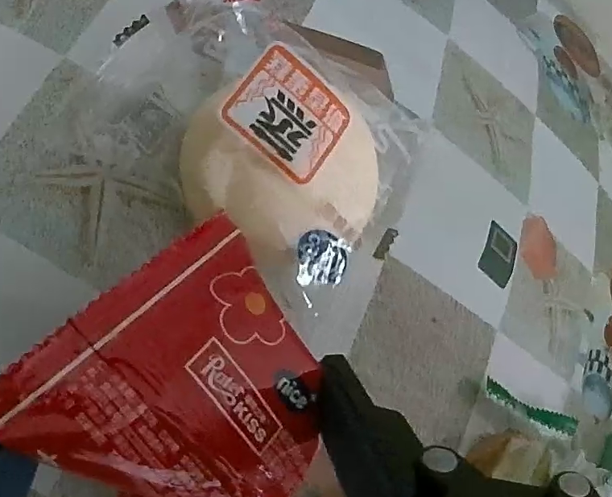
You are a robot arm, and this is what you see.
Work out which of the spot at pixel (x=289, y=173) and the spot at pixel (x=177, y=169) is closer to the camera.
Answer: the spot at pixel (x=289, y=173)
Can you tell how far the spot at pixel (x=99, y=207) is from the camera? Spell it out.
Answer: fourteen centimetres
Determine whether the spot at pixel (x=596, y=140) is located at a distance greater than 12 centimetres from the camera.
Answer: yep
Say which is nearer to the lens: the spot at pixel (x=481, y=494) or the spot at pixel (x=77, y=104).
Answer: the spot at pixel (x=481, y=494)
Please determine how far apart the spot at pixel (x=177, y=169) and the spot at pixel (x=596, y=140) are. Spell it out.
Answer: twenty-seven centimetres
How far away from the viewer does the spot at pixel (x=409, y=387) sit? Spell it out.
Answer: seventeen centimetres
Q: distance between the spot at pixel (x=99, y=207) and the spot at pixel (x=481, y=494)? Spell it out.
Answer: twelve centimetres
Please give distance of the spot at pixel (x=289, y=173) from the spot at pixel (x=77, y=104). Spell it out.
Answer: seven centimetres
